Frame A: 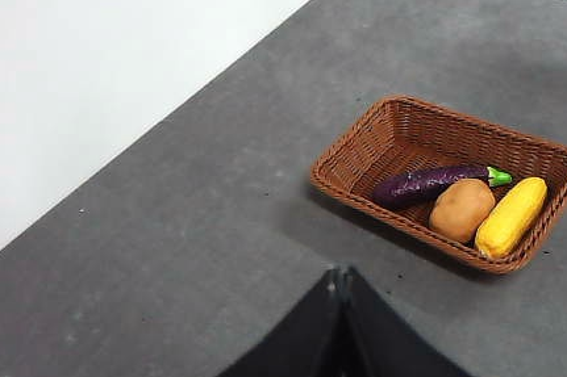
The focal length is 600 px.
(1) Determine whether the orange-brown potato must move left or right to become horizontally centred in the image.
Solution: Left
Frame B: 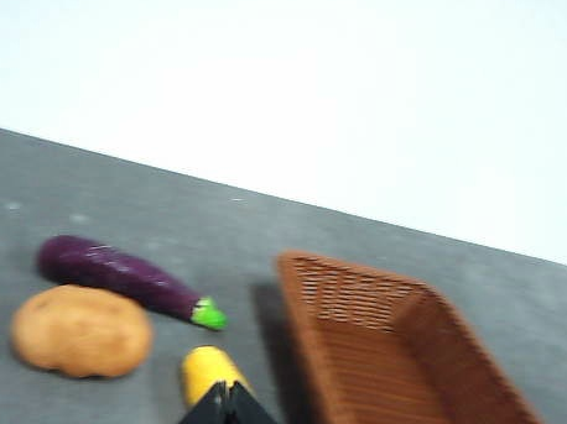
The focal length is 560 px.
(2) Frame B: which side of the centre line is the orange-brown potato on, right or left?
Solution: Left
